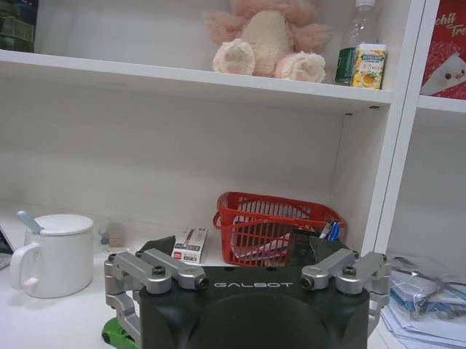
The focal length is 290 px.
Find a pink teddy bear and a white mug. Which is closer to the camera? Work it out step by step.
Pink teddy bear: pixel (271, 38), depth: about 52.5 cm
White mug: pixel (51, 267), depth: about 37.9 cm
Depths: 37.9 < 52.5
Closer: white mug
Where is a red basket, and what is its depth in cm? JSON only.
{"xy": [258, 223], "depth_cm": 51.2}
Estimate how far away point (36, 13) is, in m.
0.680
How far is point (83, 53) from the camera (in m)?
0.691
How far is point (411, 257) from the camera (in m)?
0.667
